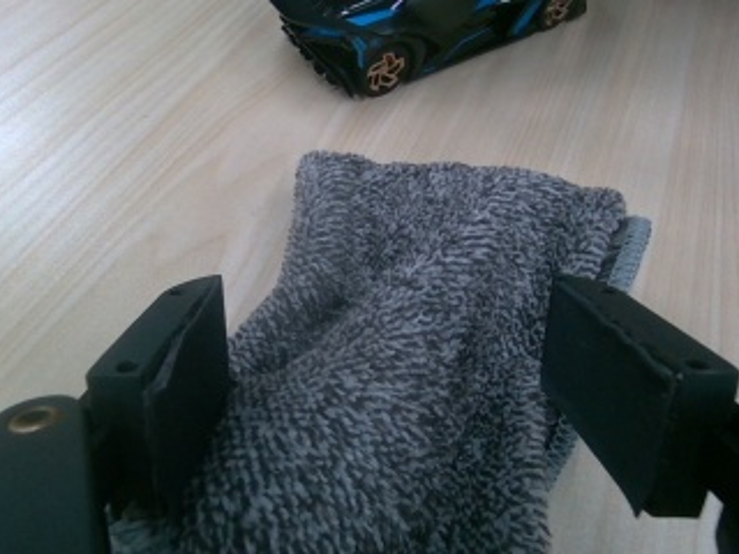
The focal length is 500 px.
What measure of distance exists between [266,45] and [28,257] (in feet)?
0.44

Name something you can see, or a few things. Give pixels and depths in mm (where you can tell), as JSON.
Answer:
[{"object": "cloth", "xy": [426, 347]}, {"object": "car", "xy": [426, 35], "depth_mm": 198}]

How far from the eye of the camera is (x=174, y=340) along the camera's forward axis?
0.244 feet

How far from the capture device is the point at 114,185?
175 mm

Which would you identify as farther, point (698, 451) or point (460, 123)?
point (460, 123)

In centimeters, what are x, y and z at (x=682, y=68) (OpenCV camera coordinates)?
(13.7, -9.2, 22.7)

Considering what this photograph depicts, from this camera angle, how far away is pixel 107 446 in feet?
0.21

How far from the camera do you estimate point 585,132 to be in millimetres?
201

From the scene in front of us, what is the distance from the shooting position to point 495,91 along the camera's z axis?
0.696 feet

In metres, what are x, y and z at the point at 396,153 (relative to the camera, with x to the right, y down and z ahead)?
(0.010, -0.047, 0.190)

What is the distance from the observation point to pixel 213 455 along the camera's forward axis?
0.08 meters

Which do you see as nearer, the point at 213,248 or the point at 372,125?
the point at 213,248

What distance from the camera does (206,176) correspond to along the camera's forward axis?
179 millimetres

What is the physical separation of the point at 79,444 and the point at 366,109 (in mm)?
173

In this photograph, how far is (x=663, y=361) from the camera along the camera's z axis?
0.07 metres

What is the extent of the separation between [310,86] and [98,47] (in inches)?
3.95

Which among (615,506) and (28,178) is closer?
(615,506)

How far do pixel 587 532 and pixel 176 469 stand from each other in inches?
4.11
